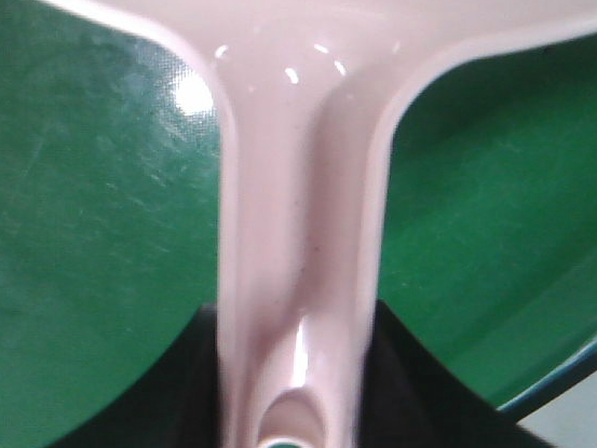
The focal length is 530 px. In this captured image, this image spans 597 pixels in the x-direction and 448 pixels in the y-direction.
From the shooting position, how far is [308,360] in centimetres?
10.0

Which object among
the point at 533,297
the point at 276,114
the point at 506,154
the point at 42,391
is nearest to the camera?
the point at 276,114

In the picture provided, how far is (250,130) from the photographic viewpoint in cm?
10.1

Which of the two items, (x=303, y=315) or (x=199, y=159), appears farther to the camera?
(x=199, y=159)

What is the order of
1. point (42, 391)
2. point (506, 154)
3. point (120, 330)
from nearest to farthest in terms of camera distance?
point (506, 154)
point (120, 330)
point (42, 391)

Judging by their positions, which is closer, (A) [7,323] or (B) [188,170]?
(B) [188,170]

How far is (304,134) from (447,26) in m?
0.05

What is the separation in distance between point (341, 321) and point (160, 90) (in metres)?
0.11

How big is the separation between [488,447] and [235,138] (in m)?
0.07

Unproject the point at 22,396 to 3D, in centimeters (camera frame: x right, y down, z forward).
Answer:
(-15.1, 9.4, 29.5)

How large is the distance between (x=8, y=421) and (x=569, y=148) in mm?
321

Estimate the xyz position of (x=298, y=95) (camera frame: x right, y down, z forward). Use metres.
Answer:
(0.000, -0.025, 0.103)

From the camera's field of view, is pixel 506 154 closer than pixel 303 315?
No

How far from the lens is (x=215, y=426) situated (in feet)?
0.23

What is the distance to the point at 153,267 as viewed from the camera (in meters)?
0.22

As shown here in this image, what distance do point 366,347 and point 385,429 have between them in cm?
3.5

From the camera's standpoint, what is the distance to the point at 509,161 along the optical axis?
0.18 meters

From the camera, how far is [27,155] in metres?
0.20

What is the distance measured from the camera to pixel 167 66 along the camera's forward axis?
0.570 ft

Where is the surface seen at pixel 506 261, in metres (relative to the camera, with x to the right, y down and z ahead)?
(0.079, 0.014, 0.205)

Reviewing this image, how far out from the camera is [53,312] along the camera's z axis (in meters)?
0.25

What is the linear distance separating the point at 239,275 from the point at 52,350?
0.675 ft

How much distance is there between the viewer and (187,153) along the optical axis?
7.53 inches
